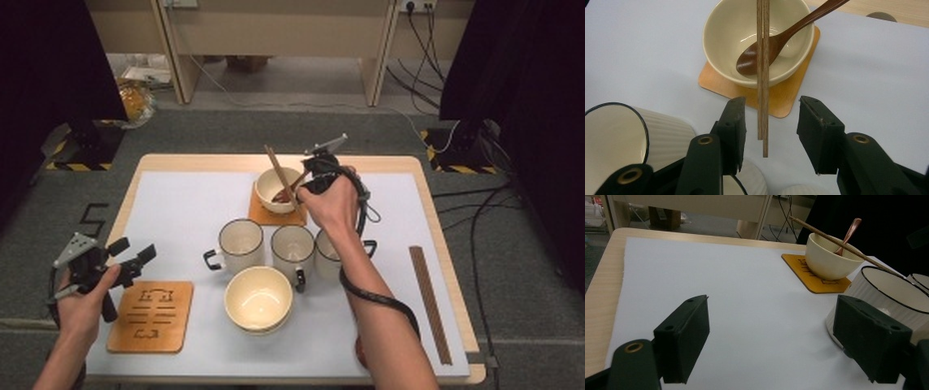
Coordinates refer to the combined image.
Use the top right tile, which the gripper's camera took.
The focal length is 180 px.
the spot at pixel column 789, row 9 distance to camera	20.4 centimeters
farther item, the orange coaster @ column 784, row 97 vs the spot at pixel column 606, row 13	The spot at pixel column 606, row 13
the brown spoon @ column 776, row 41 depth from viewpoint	20.1 centimeters
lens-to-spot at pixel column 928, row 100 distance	20.6 centimeters
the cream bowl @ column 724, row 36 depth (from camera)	22.3 centimeters
